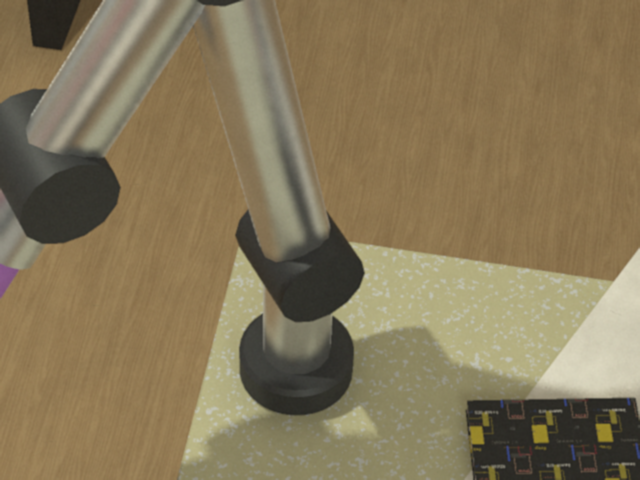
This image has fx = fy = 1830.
Prompt: Estimate depth: the spot at (575,473).
A: 10 ft
B: 5 ft
Response: B

Prompt: whether the spot at (498,473) is farther from the viewer than the spot at (258,132)
A: No
B: Yes
Response: B

Prompt: What's the range from the camera to the spot at (553,417)?
A: 3 ft
B: 5 ft
Response: B

Prompt: Could you figure out which of the spot at (17,413) and the spot at (176,12) is farther away?
A: the spot at (176,12)
B: the spot at (17,413)
Response: B

Prompt: does the spot at (385,206) exceed 12 ft in distance from the camera
A: Yes
B: No
Response: B

Prompt: Please determine how far apart the spot at (176,12) and the spot at (385,206) are.
A: 20 ft
B: 5 ft
C: 41 ft
D: 10 ft
Response: B

